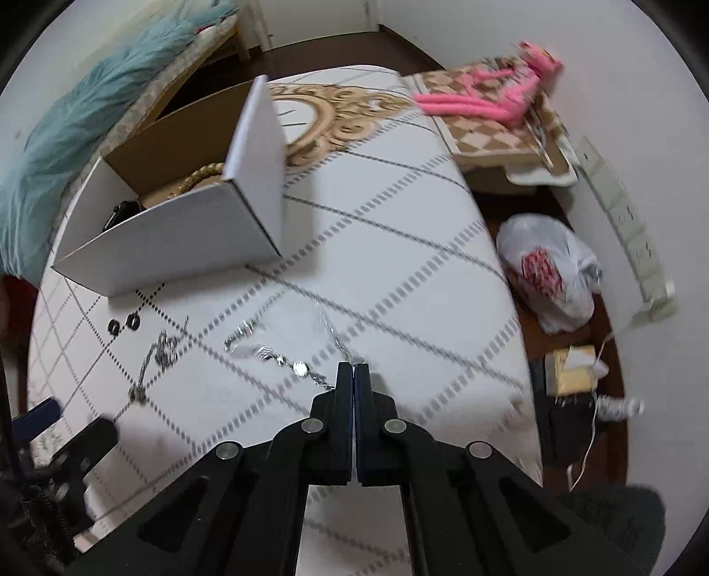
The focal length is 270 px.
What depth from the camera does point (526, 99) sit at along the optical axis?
39.9cm

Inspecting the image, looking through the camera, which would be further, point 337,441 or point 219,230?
point 219,230

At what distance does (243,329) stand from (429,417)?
113 mm

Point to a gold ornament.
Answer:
[341,111]

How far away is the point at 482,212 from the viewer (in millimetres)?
666

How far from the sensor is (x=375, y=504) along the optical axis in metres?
0.111

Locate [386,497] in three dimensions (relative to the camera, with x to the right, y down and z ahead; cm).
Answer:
(1.7, 9.9, 11.2)

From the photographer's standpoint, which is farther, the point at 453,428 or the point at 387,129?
the point at 387,129

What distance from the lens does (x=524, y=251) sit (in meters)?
0.486

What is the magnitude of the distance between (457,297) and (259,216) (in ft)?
0.372

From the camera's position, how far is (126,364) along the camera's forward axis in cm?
14.9

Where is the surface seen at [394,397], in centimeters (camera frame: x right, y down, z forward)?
(2.1, 4.8, 13.0)

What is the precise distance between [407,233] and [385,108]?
0.149m

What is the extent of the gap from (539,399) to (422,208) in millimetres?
559

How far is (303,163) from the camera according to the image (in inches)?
7.55

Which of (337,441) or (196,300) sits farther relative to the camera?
(196,300)

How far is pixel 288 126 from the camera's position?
21.4 cm

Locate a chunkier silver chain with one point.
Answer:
[284, 359]

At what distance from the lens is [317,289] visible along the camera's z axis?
0.154m
